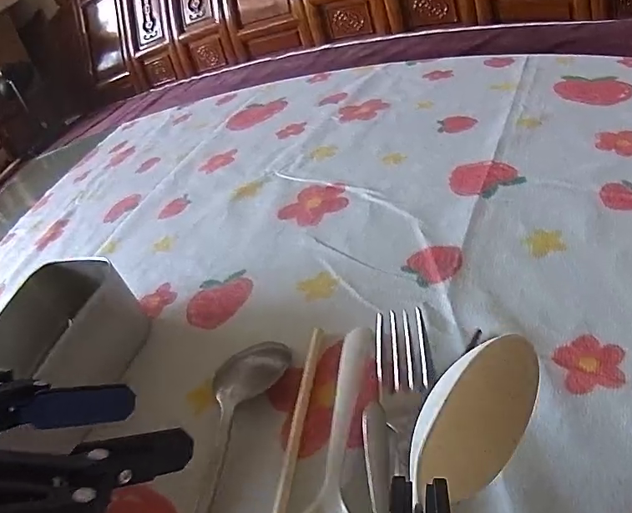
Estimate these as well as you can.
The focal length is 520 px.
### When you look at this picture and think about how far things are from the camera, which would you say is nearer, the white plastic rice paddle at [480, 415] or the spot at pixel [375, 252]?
I'd say the white plastic rice paddle at [480, 415].

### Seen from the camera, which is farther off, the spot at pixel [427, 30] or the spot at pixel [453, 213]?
My answer is the spot at pixel [427, 30].

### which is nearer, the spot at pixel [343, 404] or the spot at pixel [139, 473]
Should be the spot at pixel [139, 473].

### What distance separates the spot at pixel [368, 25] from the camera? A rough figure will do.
Approximately 124 cm.

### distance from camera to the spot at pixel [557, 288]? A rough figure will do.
Maybe 25 cm.

